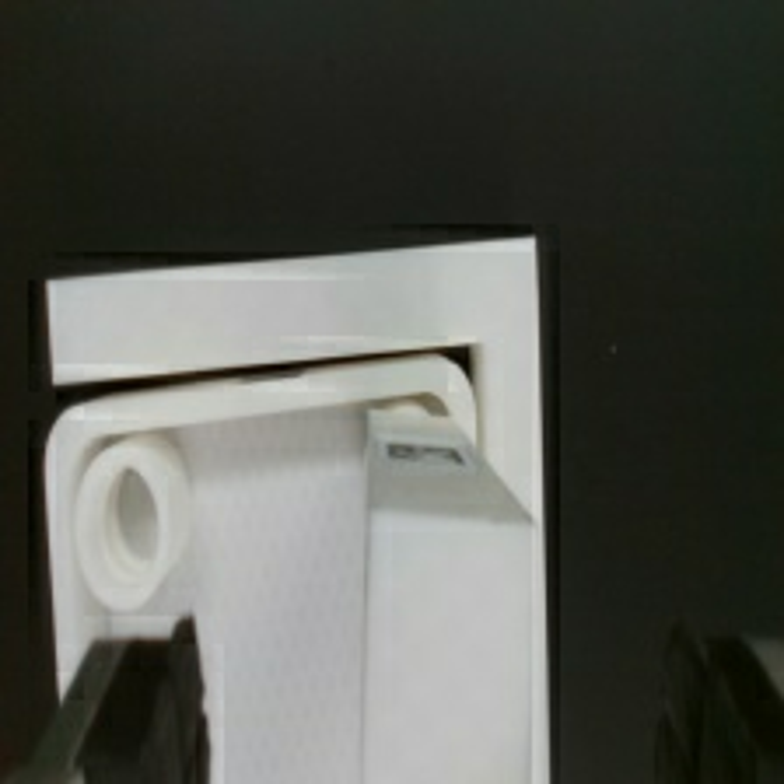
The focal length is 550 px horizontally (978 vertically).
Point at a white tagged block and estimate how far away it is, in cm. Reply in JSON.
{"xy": [449, 568], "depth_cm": 10.0}
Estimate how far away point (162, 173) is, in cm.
21.6
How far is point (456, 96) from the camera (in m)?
0.220
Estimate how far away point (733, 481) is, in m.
0.231
